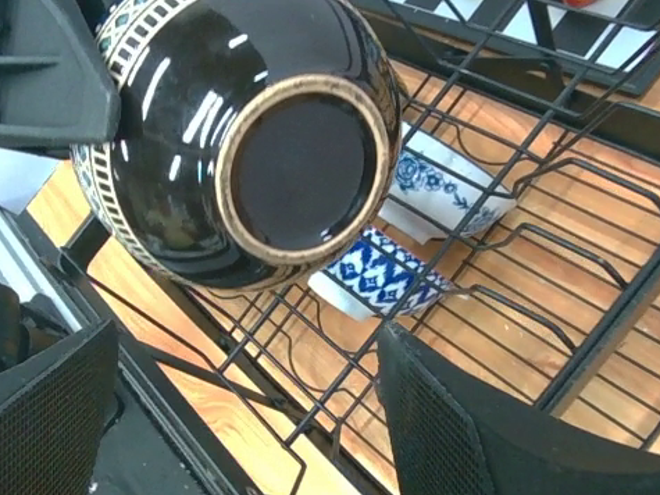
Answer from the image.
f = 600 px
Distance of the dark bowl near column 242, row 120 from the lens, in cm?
15.1
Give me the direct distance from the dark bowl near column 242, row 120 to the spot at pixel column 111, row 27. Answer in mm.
52
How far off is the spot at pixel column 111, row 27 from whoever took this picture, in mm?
165
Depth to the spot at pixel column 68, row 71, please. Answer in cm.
16.5
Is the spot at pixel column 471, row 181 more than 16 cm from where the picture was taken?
yes
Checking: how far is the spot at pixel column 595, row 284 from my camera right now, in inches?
16.2
